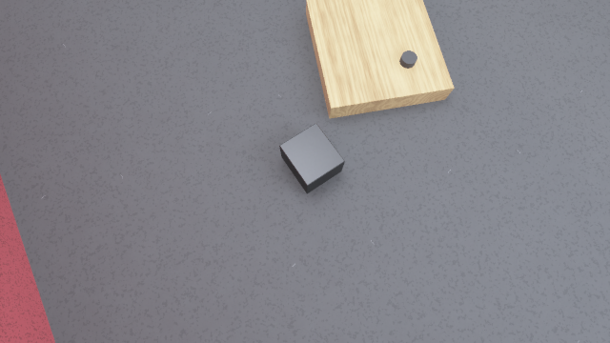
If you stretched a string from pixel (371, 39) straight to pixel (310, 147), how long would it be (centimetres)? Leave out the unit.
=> 20.0
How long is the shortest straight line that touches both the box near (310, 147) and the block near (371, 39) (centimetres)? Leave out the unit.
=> 3.5
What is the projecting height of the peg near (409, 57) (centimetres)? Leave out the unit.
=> 1.1
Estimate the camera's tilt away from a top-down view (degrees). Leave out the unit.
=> 17
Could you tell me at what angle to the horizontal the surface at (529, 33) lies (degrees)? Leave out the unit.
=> 0
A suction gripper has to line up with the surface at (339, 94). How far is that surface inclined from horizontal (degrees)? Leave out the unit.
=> 0
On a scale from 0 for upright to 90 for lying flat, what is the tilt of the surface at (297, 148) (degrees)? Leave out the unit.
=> 90
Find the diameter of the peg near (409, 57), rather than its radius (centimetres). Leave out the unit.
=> 2.3
